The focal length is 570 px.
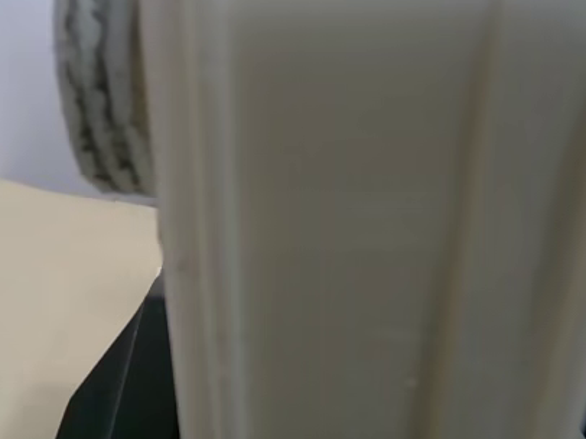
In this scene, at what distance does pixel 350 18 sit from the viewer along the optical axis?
0.185 ft

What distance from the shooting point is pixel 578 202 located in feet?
0.20

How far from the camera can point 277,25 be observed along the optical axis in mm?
56

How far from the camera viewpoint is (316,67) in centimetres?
5.7

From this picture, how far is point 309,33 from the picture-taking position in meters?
0.06

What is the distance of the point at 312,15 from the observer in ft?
0.18

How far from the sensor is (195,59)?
2.21 inches

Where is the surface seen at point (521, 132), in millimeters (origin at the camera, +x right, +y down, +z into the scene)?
(23, -9, 59)

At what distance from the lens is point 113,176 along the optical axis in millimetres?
64

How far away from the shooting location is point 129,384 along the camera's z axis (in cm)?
6.3

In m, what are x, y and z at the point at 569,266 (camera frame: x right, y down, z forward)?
(0.029, 0.005, 0.061)
